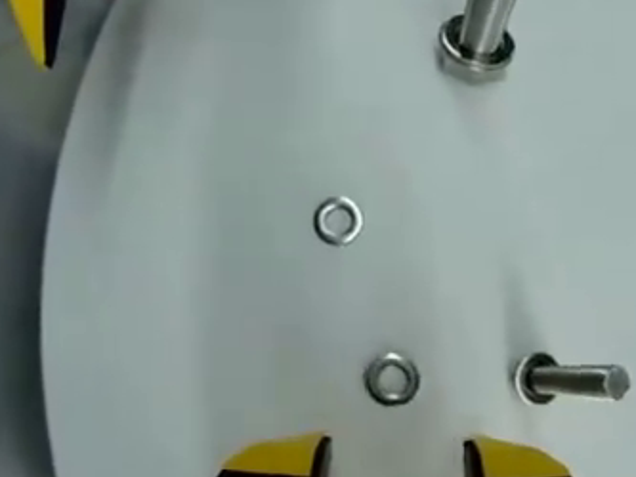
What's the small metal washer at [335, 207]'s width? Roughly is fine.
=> 0.02m.
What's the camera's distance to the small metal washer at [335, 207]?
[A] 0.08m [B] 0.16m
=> [B]
